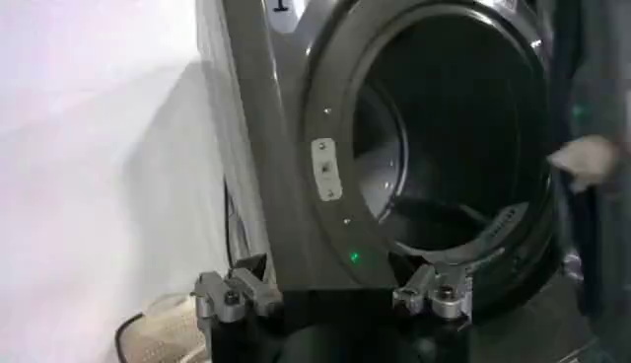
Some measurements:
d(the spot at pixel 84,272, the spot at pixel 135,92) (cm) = 57
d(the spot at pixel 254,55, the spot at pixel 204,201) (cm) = 80
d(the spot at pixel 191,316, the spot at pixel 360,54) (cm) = 96
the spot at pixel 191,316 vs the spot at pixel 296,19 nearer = spot at pixel 296,19
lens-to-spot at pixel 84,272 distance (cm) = 94
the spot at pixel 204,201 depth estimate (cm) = 112
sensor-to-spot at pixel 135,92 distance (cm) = 103
